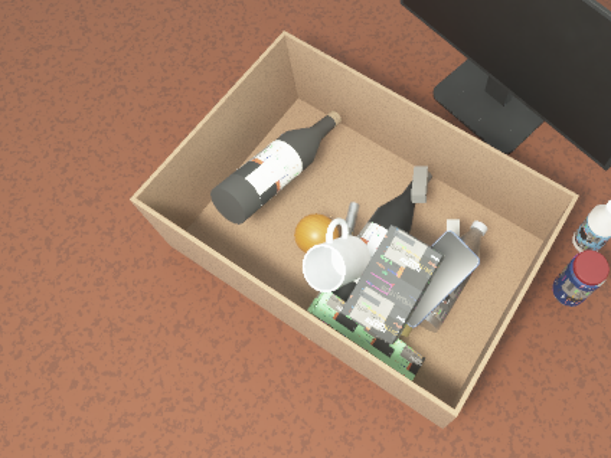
<question>In terms of depth, which comes first from the camera: the spot at pixel (x=430, y=107) or the mug at (x=329, y=264)? Tell me briefly.</question>
<answer>The mug at (x=329, y=264) is the nearer one.</answer>
<question>In terms of depth, which comes first from the camera: the spot at pixel (x=507, y=113) or the box at (x=392, y=284)? Tell me briefly.</question>
<answer>The box at (x=392, y=284) is the nearer one.</answer>
<question>In terms of depth, which comes first from the camera: the spot at pixel (x=313, y=231) or the spot at pixel (x=3, y=140)? Tell me briefly.</question>
<answer>The spot at pixel (x=313, y=231) is the nearer one.</answer>
